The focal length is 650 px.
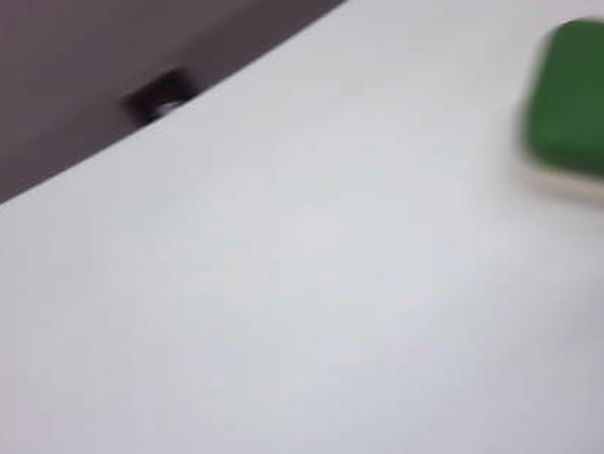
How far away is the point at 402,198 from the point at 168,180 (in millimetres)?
156

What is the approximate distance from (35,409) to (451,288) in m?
0.244

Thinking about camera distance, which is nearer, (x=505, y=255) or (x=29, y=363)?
(x=505, y=255)

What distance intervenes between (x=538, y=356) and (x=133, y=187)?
0.272 metres

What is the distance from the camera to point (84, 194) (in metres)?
0.446

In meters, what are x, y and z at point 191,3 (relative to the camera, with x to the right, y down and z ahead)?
(-0.130, -0.264, 0.790)

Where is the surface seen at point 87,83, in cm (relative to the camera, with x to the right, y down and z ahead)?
(-25.8, -17.3, 80.7)

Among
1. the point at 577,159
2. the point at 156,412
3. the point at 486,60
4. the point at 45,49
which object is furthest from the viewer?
the point at 45,49

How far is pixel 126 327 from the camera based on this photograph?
0.390 meters

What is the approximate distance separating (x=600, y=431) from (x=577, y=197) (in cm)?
12.1

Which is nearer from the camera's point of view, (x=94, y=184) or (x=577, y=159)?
(x=577, y=159)

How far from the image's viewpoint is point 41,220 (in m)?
0.445

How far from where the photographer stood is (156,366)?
373mm

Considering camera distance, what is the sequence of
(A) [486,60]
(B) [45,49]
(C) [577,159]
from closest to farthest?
(C) [577,159]
(A) [486,60]
(B) [45,49]

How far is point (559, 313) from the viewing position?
321 mm

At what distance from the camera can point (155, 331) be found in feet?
1.257

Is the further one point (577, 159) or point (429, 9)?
point (429, 9)

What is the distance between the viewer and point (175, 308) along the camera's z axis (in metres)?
0.387

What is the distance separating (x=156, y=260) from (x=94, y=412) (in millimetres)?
94

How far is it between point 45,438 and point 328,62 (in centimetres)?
28.7

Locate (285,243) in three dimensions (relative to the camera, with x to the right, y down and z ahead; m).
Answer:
(-0.010, 0.010, 0.386)

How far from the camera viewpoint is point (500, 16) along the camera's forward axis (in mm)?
417

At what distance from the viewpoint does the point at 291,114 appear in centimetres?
42.9
